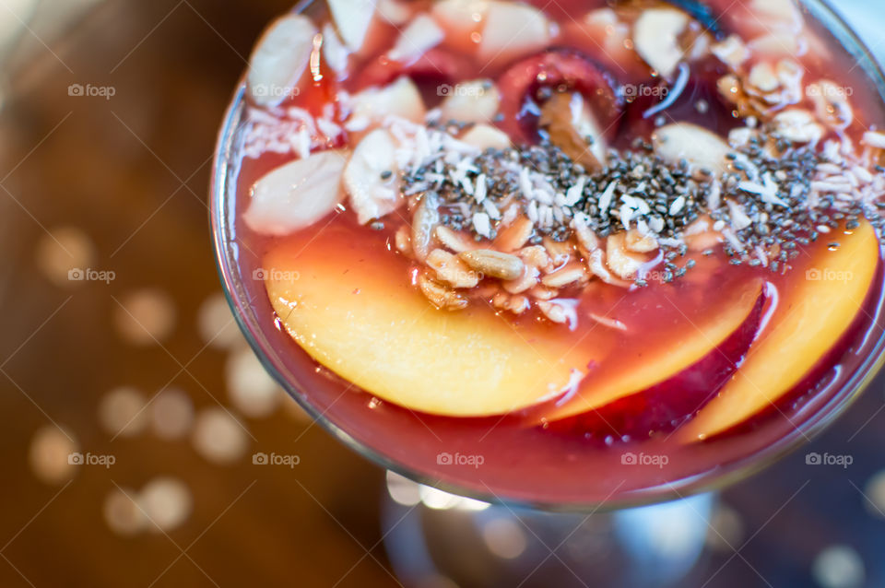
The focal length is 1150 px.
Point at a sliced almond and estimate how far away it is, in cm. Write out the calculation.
Location: (297, 194)
Edge pixels: (247, 225), (348, 154)
Apparent span = √((348 − 247)² + (225 − 154)²) = 123 px
Real span ≈ 2.2 cm
Depth = focal length × real span / apparent span = 1150 × 2.2 / 123 = 20.6 cm
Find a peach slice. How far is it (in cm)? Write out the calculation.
Location: (410, 335)
Edge pixels: (266, 275), (554, 391)
Apparent span = √((554 − 266)² + (391 − 275)²) = 310 px
Real span ≈ 5.1 cm
Depth = focal length × real span / apparent span = 1150 × 5.1 / 310 = 18.9 cm
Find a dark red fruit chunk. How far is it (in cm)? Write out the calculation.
Location: (669, 393)
Edge pixels: (551, 429), (761, 315)
Apparent span = √((761 − 551)² + (429 − 315)²) = 239 px
Real span ≈ 3.9 cm
Depth = focal length × real span / apparent span = 1150 × 3.9 / 239 = 18.8 cm
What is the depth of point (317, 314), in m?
0.192
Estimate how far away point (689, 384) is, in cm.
18.6
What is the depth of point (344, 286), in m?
0.194
